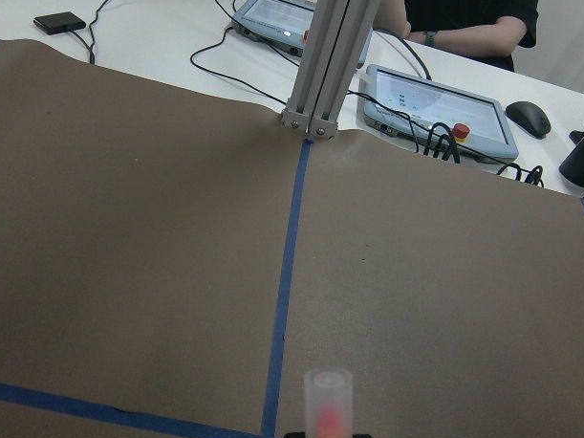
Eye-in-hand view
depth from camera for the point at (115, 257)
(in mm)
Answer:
371
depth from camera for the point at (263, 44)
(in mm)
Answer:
955
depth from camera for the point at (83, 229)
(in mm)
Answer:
382
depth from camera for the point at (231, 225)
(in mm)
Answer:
426
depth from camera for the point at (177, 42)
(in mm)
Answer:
873
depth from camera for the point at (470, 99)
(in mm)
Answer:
937
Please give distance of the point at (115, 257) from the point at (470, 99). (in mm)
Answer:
823
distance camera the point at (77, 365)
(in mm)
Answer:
304
